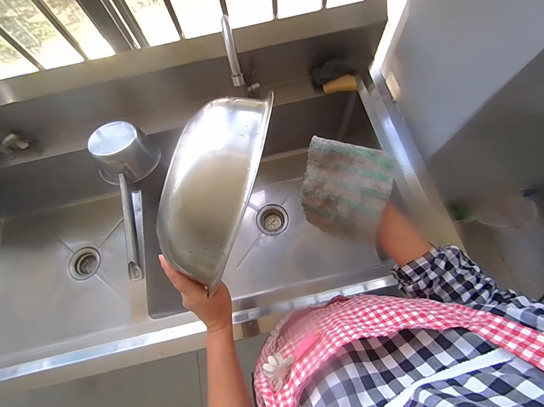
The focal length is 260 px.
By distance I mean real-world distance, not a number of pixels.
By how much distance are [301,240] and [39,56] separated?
1004 mm

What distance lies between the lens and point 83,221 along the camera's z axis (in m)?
1.050

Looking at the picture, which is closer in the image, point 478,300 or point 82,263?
point 478,300

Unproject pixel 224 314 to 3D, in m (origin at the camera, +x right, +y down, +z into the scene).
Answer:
(-0.072, 0.170, 0.397)

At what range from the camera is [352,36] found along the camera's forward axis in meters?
0.730

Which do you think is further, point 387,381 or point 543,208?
point 543,208

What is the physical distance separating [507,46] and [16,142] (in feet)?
3.823

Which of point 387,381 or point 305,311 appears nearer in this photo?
point 387,381

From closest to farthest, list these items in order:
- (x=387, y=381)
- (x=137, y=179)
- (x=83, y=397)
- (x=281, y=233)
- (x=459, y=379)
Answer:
(x=459, y=379)
(x=387, y=381)
(x=137, y=179)
(x=281, y=233)
(x=83, y=397)

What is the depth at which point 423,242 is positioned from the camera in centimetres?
38.3

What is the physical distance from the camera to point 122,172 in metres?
0.664

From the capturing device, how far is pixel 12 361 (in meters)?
0.524

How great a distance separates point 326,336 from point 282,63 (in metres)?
0.721

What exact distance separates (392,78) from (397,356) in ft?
2.572

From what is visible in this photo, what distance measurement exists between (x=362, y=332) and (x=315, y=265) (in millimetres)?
885

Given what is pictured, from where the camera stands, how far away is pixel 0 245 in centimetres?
91.8

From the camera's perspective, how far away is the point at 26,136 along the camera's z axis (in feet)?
2.476

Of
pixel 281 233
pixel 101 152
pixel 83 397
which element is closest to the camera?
pixel 101 152

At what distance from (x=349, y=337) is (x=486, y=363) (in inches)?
4.37

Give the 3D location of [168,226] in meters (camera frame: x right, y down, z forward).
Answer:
(-0.128, 0.029, 0.321)

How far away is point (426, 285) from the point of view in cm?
36.3

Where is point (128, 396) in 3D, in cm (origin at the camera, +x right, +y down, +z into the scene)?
(-74.7, 101.0, 134.8)

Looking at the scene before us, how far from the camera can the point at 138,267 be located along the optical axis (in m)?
0.609
